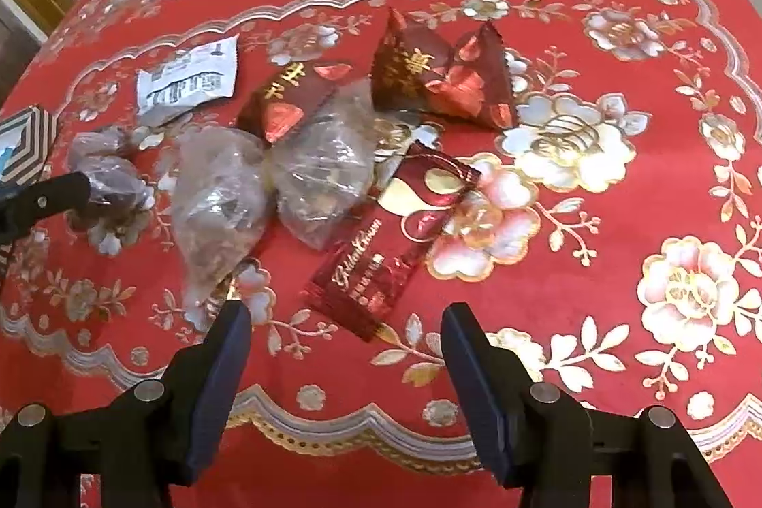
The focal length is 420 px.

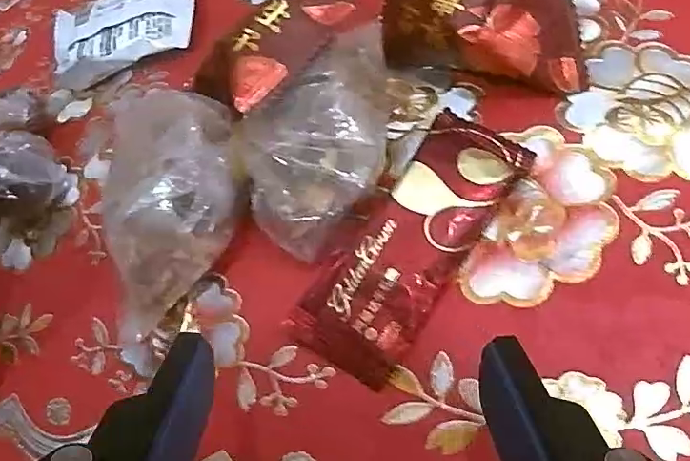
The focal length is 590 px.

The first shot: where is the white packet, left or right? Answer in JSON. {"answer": "left"}
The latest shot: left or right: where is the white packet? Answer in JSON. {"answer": "left"}
